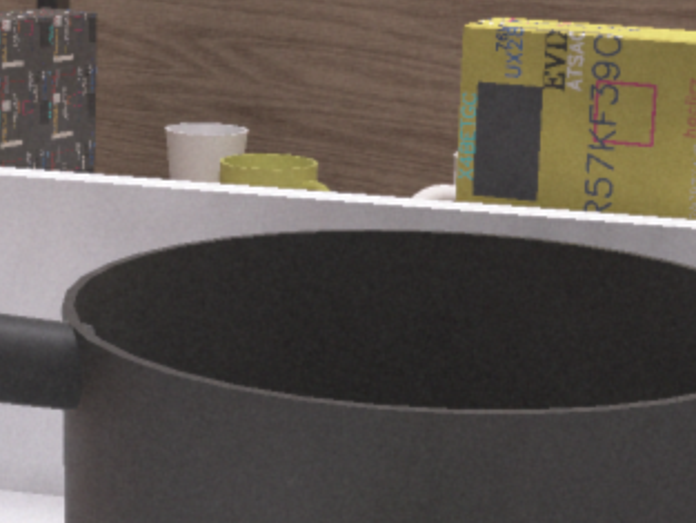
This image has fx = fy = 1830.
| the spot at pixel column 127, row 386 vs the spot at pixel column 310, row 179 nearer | The spot at pixel column 127, row 386. |
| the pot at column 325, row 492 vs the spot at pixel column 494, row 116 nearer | The pot at column 325, row 492. |
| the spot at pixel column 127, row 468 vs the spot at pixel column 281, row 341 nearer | The spot at pixel column 127, row 468. |
